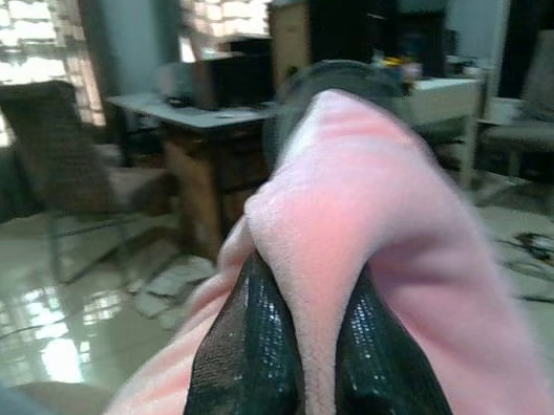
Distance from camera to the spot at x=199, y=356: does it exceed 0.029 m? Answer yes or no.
Yes.
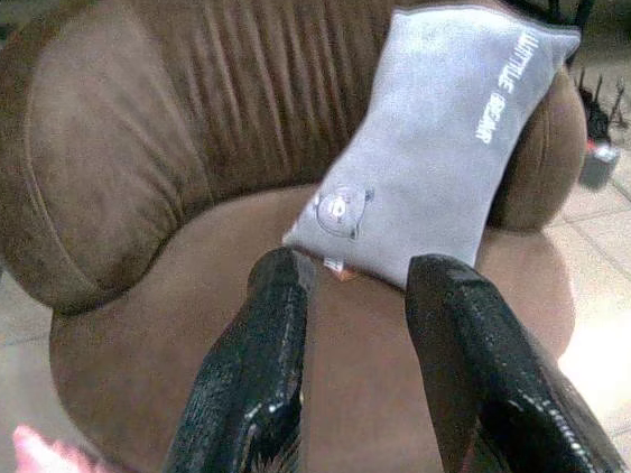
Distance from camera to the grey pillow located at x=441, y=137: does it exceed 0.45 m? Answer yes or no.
Yes.
